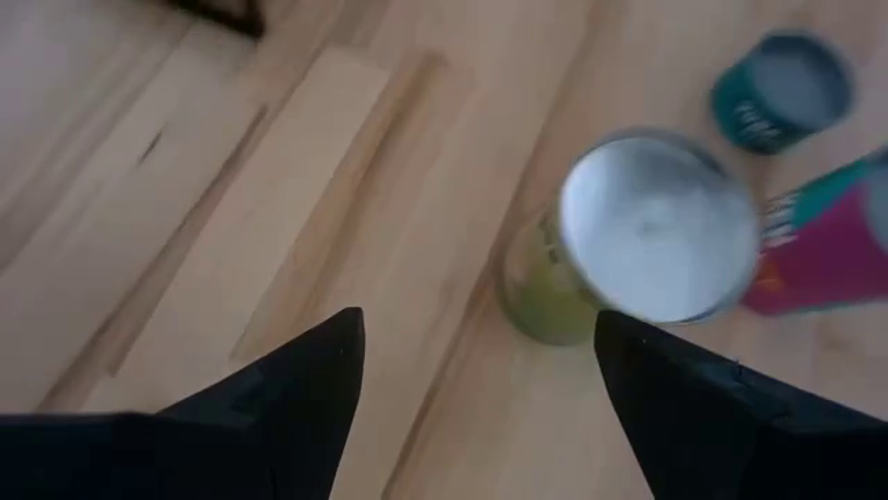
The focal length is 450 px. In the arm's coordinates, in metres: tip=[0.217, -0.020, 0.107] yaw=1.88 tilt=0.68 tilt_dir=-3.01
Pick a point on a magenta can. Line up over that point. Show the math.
Magenta can: at (833, 242)
Where the gripper would land: (433, 370)
Error right in the picture ≈ 0.167 m
Error up in the picture ≈ 0.049 m
Picture right, in the arm's axes = (cos(yaw), sin(yaw)) = (cos(1.88), sin(1.88)) = (-0.304, 0.953)
Picture up, in the arm's axes = (-sin(yaw), cos(yaw)) = (-0.953, -0.304)
Move = error right × picture right + error up × picture up = 0.167 × (-0.304, 0.953) + 0.049 × (-0.953, -0.304) = (-0.097, 0.144) m
New position = tip + move = (0.217, -0.020) + (-0.097, 0.144) = (0.120, 0.124) m
Distance to move = √((-0.097)² + 0.144²) = 0.174 m
Lined up before moving (within 0.02 m)? 0.174 ≥ 0.02, so no
